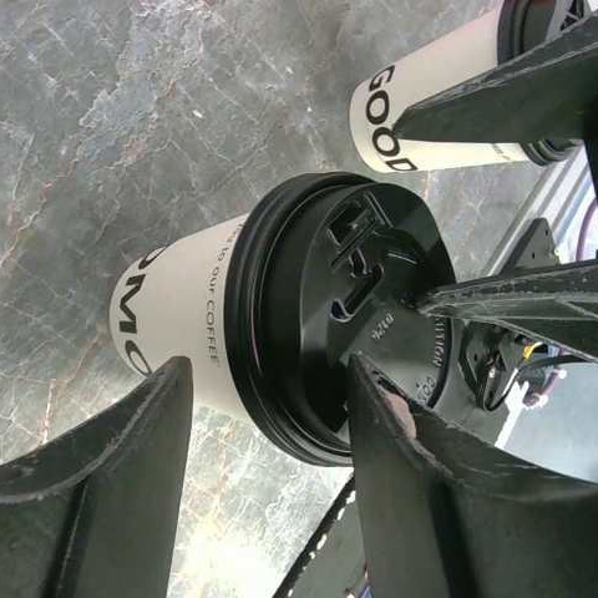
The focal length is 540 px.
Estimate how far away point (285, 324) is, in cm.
13.7
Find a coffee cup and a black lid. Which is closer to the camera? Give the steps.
Coffee cup: pixel (512, 28), depth ≈ 24.7 cm
Black lid: pixel (340, 252), depth ≈ 14.8 cm
Compare the depths: 14.8 < 24.7
Closer: black lid
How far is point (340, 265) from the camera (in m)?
0.148
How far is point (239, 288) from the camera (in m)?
0.139
